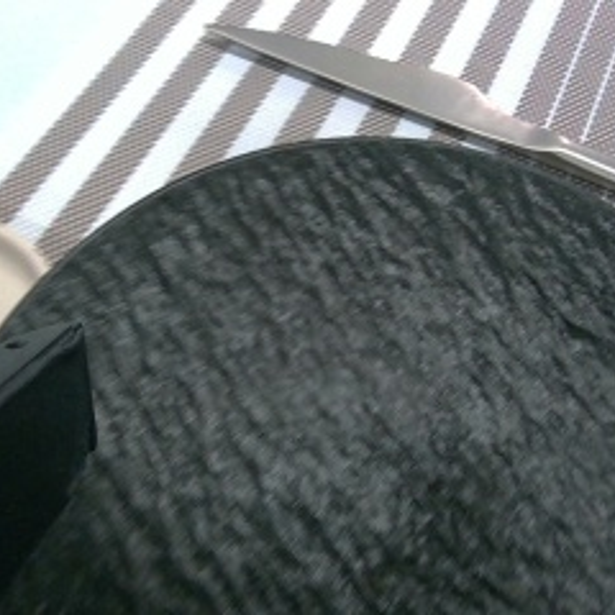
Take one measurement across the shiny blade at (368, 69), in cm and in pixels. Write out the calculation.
Real span ≈ 10.5 cm
Endpoints: (264, 31), (547, 137)
Span in pixels = √((547 - 264)² + (137 - 31)²) = 302 px
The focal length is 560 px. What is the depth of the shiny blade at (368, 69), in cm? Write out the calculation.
Distance = focal length × real span / span in pixels = 560 × 10.5 / 302 = 19.5 cm
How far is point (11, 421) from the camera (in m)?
0.07
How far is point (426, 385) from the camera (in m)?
0.14
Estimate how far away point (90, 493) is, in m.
0.12
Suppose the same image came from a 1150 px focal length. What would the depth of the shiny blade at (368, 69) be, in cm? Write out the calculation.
Distance = focal length × real span / span in pixels = 1150 × 10.5 / 302 = 40.0 cm
